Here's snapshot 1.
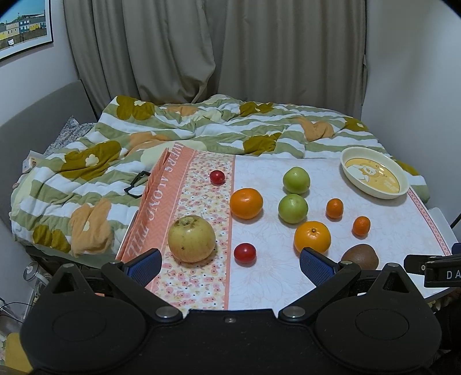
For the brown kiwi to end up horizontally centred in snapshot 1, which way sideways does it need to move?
Left.
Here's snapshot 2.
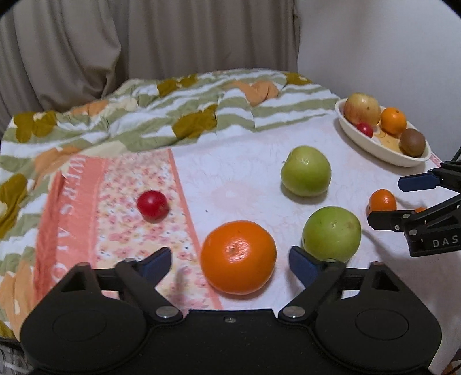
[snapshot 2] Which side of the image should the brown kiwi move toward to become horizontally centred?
Left.
